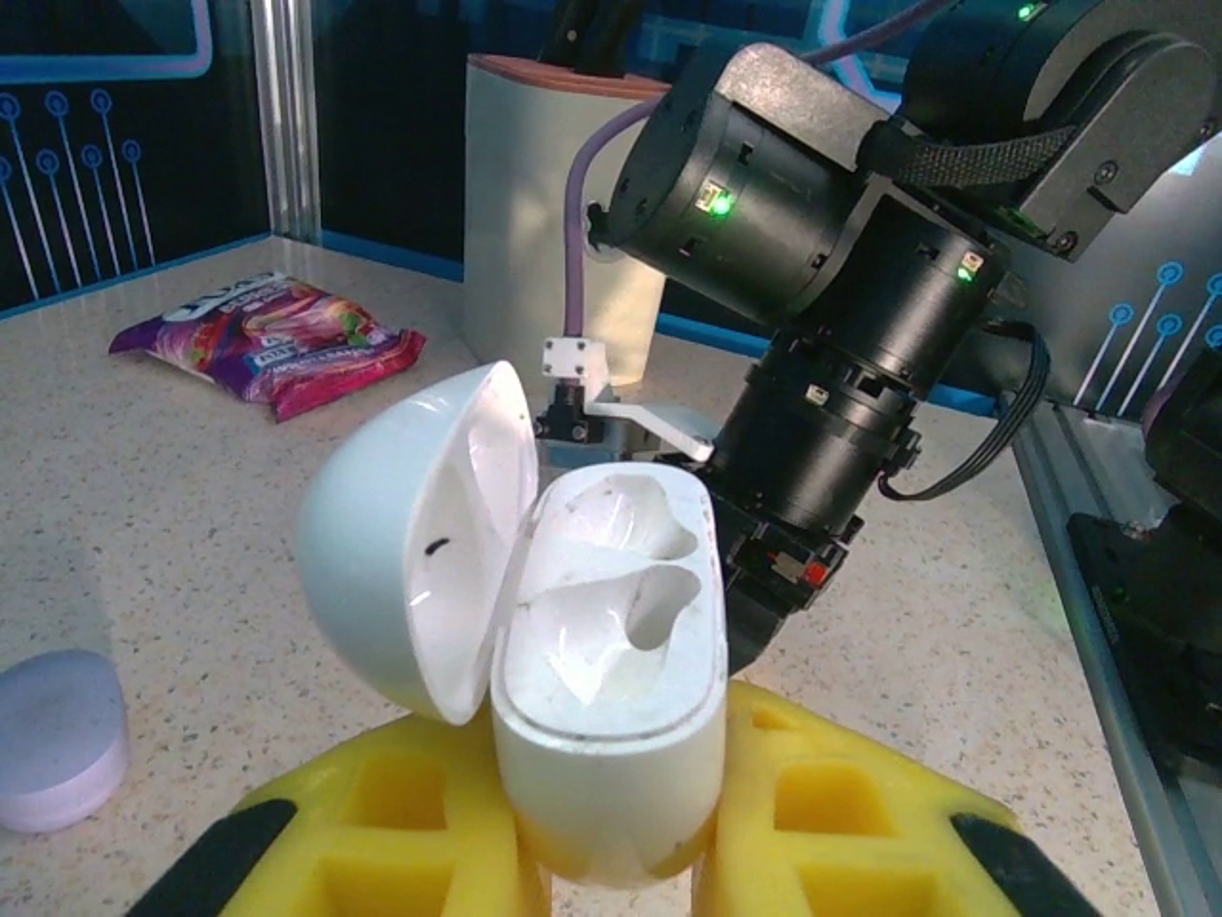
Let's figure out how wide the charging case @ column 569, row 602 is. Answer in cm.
I'd put it at 4.4 cm.
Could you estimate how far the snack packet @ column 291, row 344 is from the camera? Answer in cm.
Approximately 46.9 cm.
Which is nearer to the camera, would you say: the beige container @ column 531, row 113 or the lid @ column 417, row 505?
The lid, by the look of it.
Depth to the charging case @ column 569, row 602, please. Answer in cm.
The depth is 7.0 cm.
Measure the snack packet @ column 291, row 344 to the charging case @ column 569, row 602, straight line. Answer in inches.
About 17.9 in.
